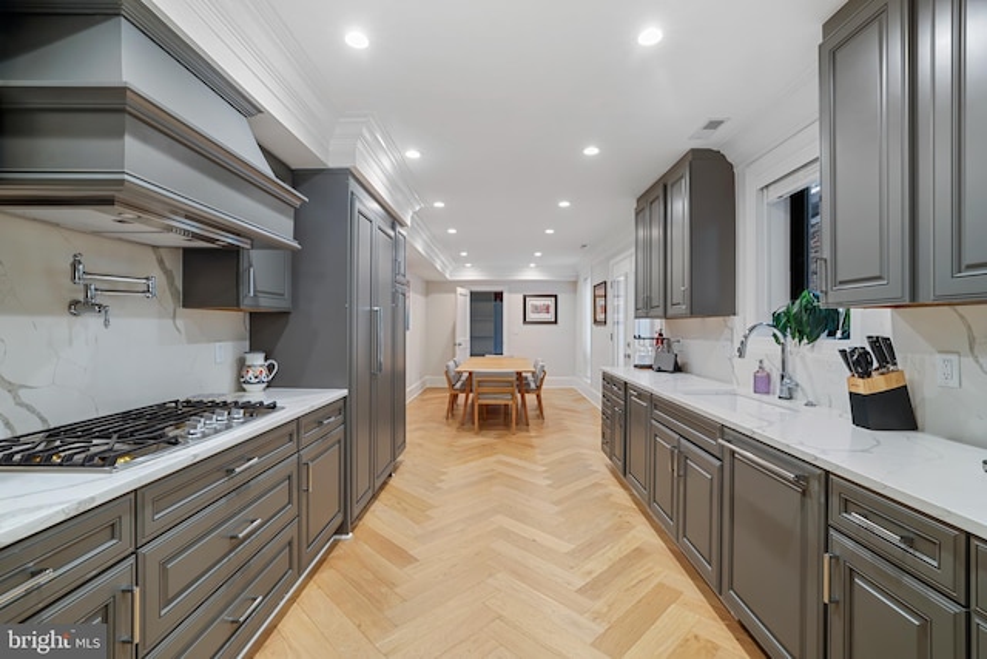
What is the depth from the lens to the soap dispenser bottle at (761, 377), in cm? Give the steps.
Opposite edges: (761, 359), (761, 394)
Actual span across the view ≈ 21.6 cm
Span in the image = 394 - 359 = 35 px
Focal length ≈ 410 px
Depth = focal length * actual span / span in the image = 410 * 21.6 / 35 = 253.0 cm
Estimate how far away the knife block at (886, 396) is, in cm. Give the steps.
Opposite edges: (849, 402), (912, 402)
Actual span across the view ≈ 24.3 cm
Span in the image = 912 - 849 = 63 px
Depth = focal length * actual span / span in the image = 410 * 24.3 / 63 = 158.1 cm
